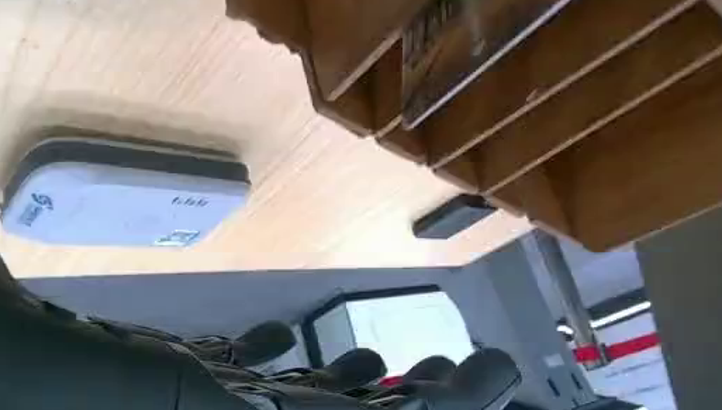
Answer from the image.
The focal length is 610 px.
Of pixel 179,97 and pixel 486,268, the one in front from the camera's view is pixel 179,97.
The distance from the camera to pixel 482,120 comes out to 21.2 cm.
The camera is separated from pixel 121,178 by 32.5 cm.
From the lens, pixel 47,17 is about 24.9 cm away.
In camera coordinates, pixel 681,166 has a depth of 23.2 cm.
